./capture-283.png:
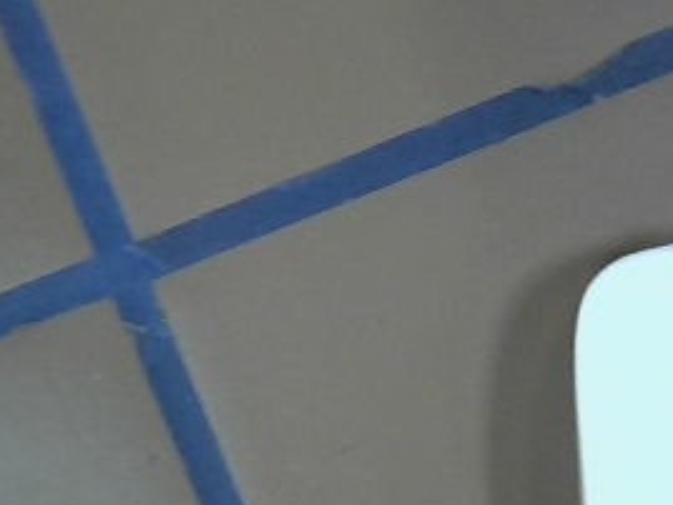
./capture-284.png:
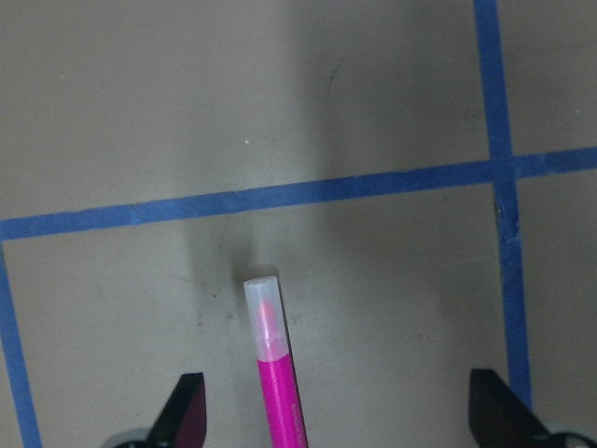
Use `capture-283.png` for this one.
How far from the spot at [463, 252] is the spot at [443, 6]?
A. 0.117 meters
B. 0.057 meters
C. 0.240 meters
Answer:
B
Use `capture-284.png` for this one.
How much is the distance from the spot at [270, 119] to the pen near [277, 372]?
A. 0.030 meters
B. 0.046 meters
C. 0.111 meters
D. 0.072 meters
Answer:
C
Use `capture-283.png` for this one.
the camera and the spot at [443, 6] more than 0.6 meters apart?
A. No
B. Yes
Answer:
A
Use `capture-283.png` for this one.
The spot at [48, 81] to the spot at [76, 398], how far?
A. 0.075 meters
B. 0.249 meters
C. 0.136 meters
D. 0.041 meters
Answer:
A
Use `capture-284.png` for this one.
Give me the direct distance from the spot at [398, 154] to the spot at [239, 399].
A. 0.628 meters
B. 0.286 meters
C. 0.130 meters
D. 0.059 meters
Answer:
C
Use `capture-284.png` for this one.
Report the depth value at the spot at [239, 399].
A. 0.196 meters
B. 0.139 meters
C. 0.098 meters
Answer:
A
